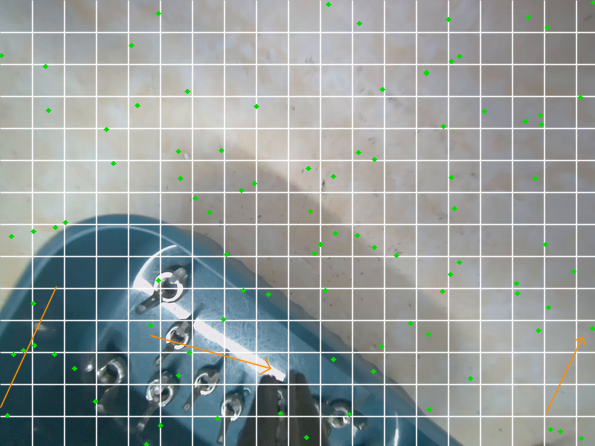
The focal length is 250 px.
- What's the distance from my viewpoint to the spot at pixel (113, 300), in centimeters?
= 15.6
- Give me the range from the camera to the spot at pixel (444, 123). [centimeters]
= 16.1
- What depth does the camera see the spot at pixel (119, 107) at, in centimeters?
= 15.4
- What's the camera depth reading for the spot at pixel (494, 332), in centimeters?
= 17.3
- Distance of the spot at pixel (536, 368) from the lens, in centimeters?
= 17.6
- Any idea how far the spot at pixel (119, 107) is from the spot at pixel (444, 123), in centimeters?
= 20.3
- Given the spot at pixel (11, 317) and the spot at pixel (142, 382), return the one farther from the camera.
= spot at pixel (142, 382)
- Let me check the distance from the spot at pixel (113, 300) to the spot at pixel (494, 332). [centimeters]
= 25.3
